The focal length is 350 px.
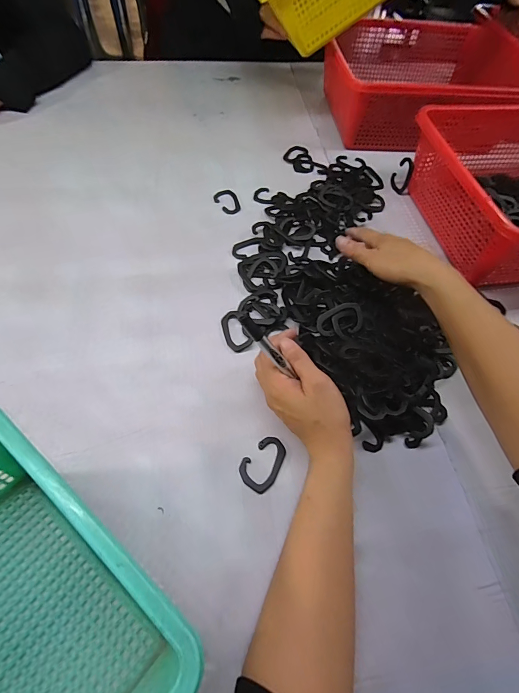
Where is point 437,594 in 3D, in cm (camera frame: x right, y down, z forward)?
(15.3, 21.3, 29.8)

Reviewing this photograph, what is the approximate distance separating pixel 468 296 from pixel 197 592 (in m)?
0.350

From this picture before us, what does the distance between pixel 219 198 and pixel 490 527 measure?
0.536m

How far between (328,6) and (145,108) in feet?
1.179

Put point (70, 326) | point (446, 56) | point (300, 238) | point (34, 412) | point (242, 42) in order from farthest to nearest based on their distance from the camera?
point (242, 42), point (446, 56), point (300, 238), point (70, 326), point (34, 412)

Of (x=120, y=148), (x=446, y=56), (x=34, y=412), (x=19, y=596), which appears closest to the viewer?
(x=19, y=596)

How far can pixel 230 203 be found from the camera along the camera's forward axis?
1.775 ft

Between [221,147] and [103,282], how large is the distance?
1.155 ft

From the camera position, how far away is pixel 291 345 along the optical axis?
0.328 m

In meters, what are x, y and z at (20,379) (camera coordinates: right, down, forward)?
(-0.256, 0.035, 0.377)

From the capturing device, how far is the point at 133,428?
35.5 centimetres

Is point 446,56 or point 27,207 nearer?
point 27,207

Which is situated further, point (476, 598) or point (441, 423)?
point (441, 423)

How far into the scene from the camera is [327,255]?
19.53 inches

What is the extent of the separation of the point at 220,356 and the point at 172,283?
0.128 m

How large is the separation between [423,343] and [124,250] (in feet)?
1.310

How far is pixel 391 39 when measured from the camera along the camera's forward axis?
82.7 centimetres

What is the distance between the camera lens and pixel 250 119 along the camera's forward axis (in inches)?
27.16

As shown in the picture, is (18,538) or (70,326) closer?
(18,538)

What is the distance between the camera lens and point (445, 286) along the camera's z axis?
0.333m

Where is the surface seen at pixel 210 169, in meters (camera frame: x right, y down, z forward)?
(-0.081, -0.295, 0.585)

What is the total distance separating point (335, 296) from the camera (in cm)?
44.2

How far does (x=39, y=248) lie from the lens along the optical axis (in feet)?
1.523
